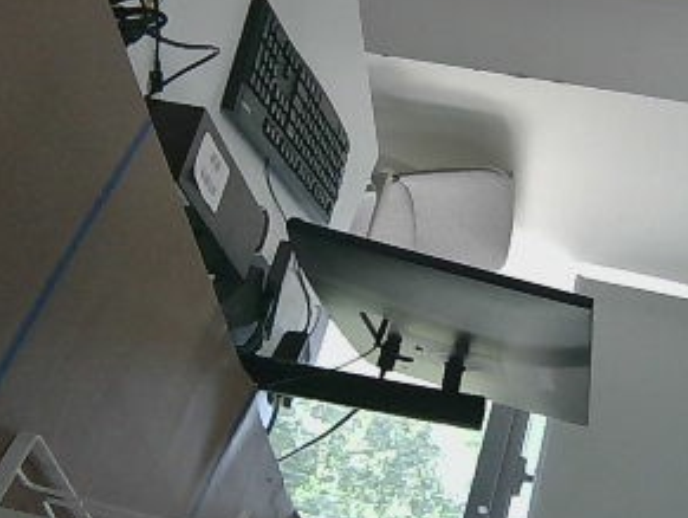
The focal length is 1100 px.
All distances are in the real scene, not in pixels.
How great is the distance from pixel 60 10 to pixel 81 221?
6.02 inches

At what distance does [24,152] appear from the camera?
716 mm

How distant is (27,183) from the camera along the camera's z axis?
72.6 cm

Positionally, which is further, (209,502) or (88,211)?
(209,502)

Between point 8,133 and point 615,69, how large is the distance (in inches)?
74.32

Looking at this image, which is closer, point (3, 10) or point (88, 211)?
point (3, 10)

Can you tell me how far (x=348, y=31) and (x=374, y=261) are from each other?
0.61 meters

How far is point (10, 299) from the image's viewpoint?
0.73 meters

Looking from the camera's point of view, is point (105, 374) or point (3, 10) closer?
point (3, 10)

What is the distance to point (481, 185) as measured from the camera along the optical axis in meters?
2.57

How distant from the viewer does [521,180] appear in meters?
2.69

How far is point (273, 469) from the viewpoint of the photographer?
1.31m

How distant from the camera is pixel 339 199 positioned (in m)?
1.71

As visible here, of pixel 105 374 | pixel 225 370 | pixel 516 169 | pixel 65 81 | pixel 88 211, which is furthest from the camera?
pixel 516 169

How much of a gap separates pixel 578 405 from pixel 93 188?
748 millimetres

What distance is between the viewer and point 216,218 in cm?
111.3

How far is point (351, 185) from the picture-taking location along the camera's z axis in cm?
175.4

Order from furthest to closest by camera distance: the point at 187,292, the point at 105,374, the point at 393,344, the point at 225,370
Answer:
the point at 393,344
the point at 225,370
the point at 187,292
the point at 105,374

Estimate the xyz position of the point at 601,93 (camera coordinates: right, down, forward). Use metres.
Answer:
(0.562, -0.362, 2.362)

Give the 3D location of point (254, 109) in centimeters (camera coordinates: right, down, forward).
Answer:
(-10.3, -17.3, 128.7)

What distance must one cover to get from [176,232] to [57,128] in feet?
0.71

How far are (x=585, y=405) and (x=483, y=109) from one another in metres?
1.30

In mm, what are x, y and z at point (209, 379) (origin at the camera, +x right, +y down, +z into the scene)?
(-129, 116, 1075)
